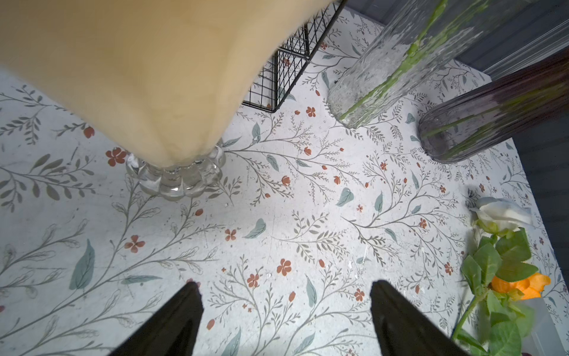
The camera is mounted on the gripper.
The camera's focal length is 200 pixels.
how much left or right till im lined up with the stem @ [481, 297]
28.9 cm right

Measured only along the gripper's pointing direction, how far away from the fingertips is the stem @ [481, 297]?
12.3 cm

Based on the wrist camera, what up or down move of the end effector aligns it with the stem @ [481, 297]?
18.9 cm down

